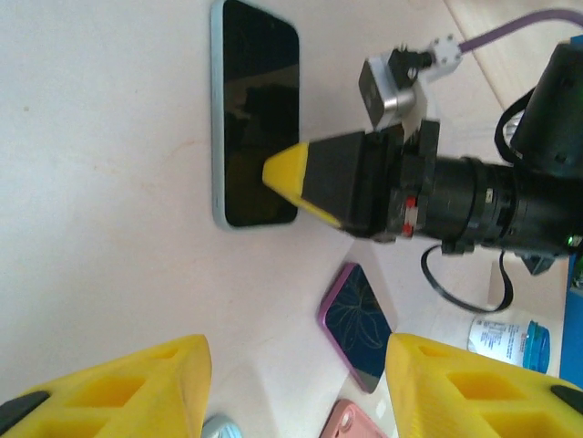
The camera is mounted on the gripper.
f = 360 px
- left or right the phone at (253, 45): Left
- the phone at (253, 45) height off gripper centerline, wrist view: 73 mm up
